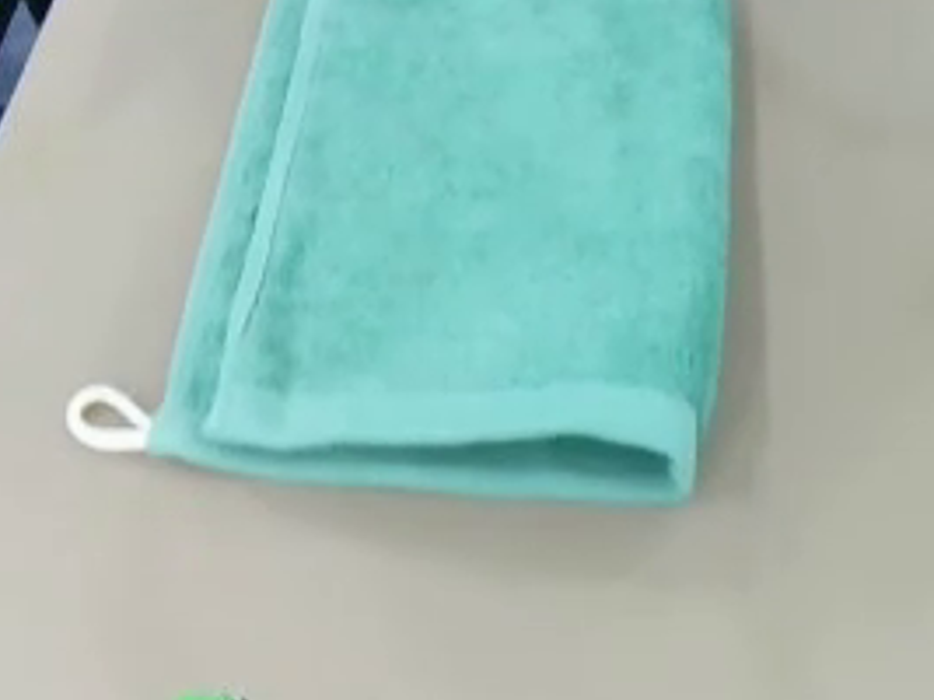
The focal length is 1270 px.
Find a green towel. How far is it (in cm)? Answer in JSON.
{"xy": [460, 278], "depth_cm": 40.6}
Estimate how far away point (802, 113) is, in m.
0.45
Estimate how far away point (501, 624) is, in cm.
35.9
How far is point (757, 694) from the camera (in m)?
0.35
